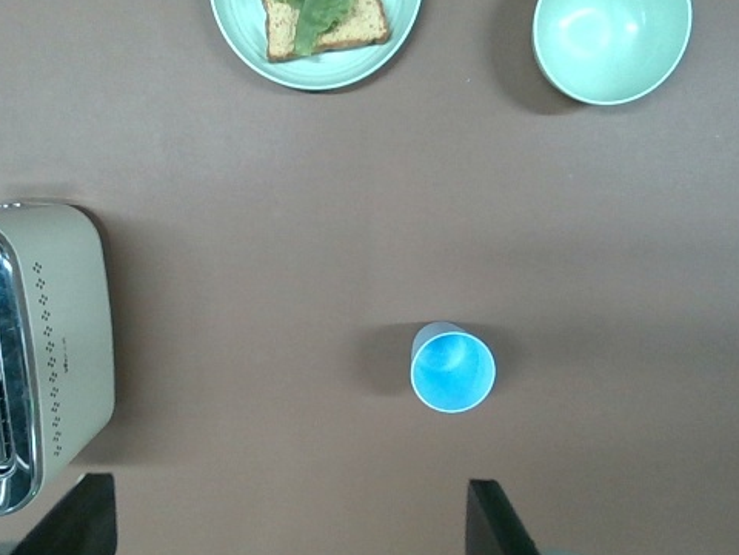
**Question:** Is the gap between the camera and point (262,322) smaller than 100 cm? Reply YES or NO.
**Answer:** YES

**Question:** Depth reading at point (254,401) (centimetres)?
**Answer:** 63.9 cm

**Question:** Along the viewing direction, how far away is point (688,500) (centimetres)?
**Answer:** 66.9 cm

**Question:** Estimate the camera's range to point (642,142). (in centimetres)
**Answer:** 60.3 cm

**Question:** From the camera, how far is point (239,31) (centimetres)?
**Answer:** 56.4 cm

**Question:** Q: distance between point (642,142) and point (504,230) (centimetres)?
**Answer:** 15.7 cm

